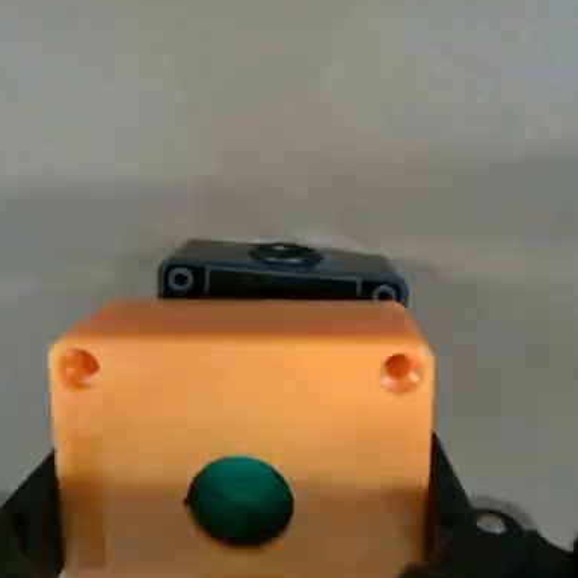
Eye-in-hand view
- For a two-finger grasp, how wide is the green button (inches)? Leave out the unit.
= 0.8
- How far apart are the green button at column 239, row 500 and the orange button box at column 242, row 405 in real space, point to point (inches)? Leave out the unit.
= 0.8
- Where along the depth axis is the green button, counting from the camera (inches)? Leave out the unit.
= 4.6
